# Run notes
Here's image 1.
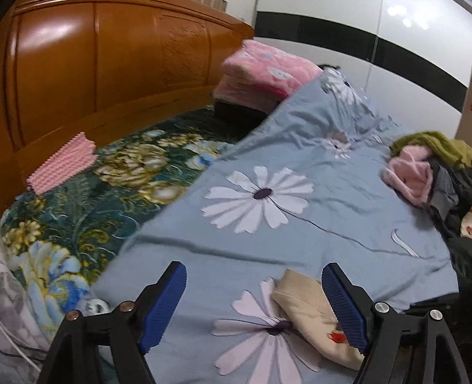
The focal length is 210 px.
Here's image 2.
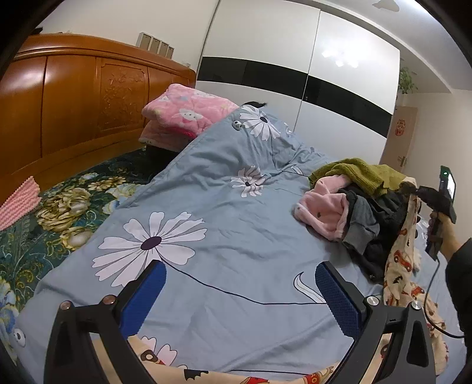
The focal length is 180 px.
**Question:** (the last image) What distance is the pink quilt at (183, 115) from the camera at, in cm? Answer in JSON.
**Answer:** {"estimate_cm": 49.1}

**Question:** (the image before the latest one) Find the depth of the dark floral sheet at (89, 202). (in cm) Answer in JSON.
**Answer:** {"estimate_cm": 35.6}

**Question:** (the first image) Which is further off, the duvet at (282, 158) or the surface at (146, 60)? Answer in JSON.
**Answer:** {"estimate": "surface at (146, 60)"}

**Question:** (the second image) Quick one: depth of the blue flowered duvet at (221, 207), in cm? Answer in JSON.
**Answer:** {"estimate_cm": 45.0}

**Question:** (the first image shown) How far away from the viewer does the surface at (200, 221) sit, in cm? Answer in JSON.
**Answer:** {"estimate_cm": 32.3}

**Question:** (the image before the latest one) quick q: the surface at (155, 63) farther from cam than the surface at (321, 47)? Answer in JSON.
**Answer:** {"estimate": false}

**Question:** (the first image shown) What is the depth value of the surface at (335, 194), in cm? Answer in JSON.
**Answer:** {"estimate_cm": 41.7}

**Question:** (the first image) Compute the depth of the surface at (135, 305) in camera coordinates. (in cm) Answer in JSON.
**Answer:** {"estimate_cm": 7.2}

